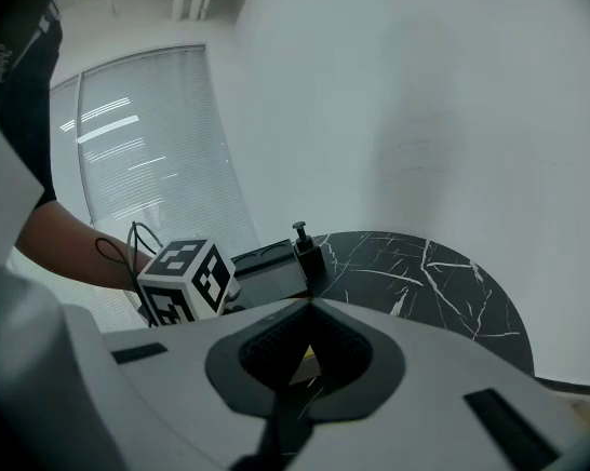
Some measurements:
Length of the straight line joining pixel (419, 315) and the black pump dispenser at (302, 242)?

32.4 cm

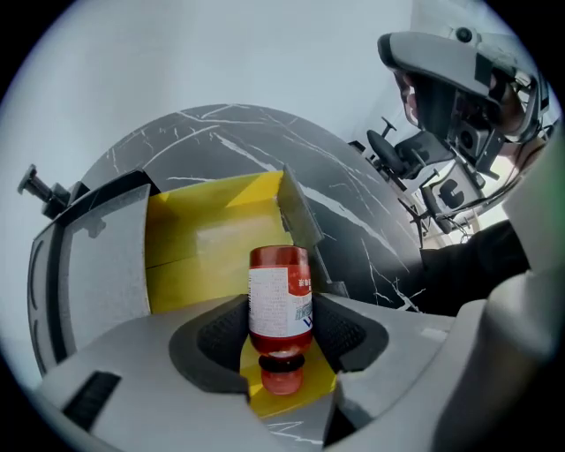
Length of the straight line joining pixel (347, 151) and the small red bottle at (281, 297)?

31.9 cm

